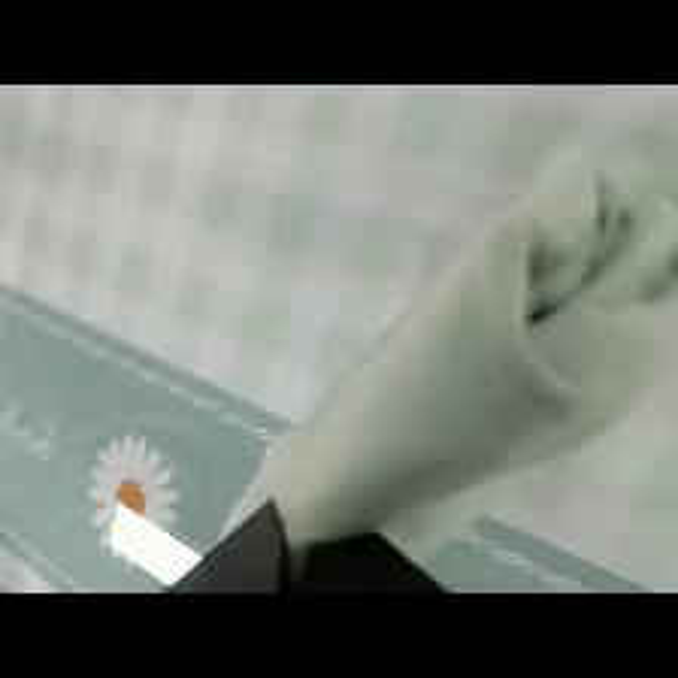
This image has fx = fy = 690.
<question>Quick one: the spot at (479,543) or the spot at (201,116), which is farther out from the camera?
[A] the spot at (201,116)
[B] the spot at (479,543)</question>
<answer>A</answer>
<question>How far are the spot at (201,116) and the spot at (325,279) from each other?
[A] 7.8 inches
[B] 4.5 inches</question>
<answer>A</answer>
<question>What is the true 3D distance from the spot at (325,304) to the spot at (522,186)?
[A] 6.6 inches
[B] 3.6 inches
[C] 2.0 inches</question>
<answer>A</answer>
<question>Estimate the camera's range to the spot at (113,358).
[A] 27.3 inches
[B] 40.3 inches
[C] 59.5 inches
[D] 18.5 inches</question>
<answer>A</answer>
<question>Out of the spot at (522,186) and the spot at (31,355), which is closer in?
[A] the spot at (522,186)
[B] the spot at (31,355)</question>
<answer>A</answer>
<question>Depth reading at the spot at (325,279)?
[A] 11.9 inches
[B] 21.1 inches
[C] 37.2 inches
[D] 65.7 inches</question>
<answer>B</answer>
